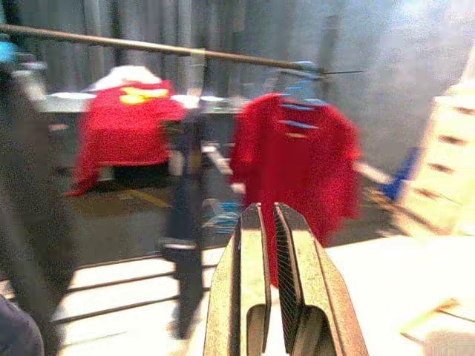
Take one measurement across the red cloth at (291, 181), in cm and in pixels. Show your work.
Real span ~ 35.8 cm
Edge pixels: (245, 200), (359, 156)
Apparent span = sqrt((359 - 245)**2 + (200 - 156)**2) = 122 px
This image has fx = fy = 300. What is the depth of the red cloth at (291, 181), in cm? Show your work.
Distance from the camera = focal length * real span / apparent span = 300 * 35.8 / 122 = 88.0 cm
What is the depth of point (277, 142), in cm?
83.5
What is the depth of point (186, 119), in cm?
68.6
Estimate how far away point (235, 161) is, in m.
0.886
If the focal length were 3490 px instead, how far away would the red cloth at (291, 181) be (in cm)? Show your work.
Distance from the camera = focal length * real span / apparent span = 3490 * 35.8 / 122 = 1024.1 cm
